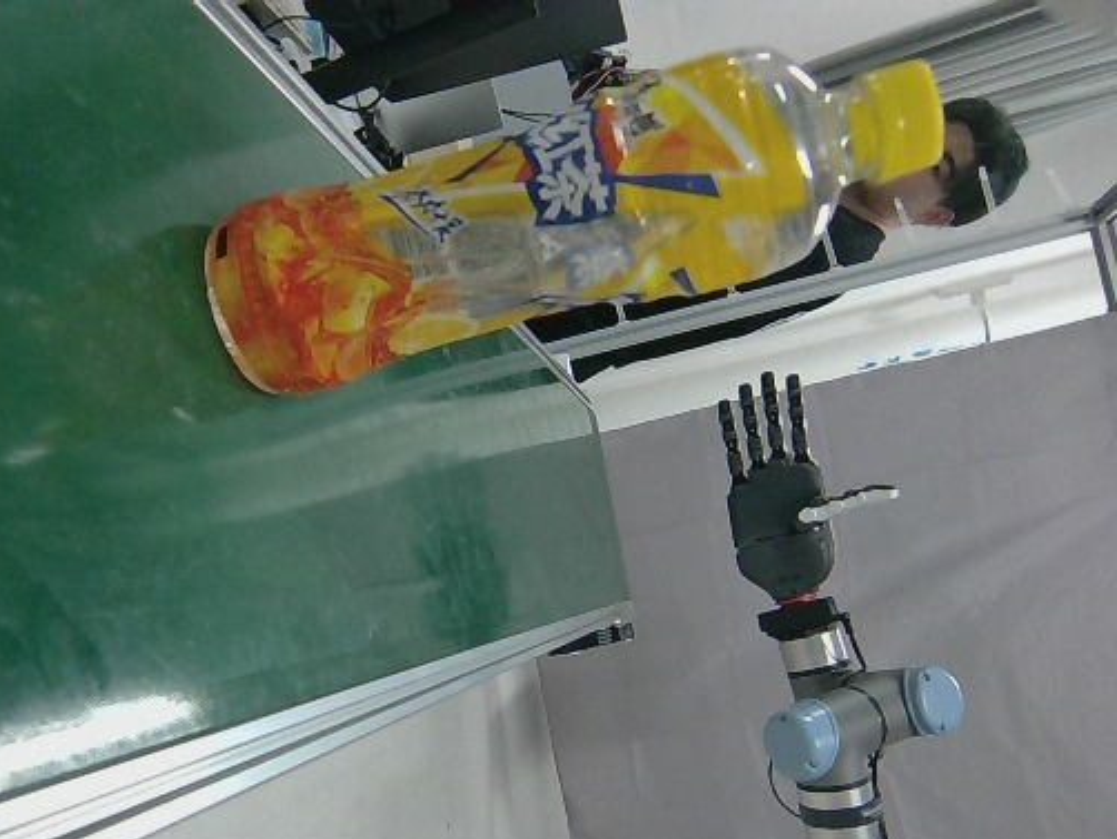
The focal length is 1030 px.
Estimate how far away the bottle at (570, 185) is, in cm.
30.8
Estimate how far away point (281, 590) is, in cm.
33.5
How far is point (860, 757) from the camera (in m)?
1.068
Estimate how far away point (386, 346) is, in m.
0.346
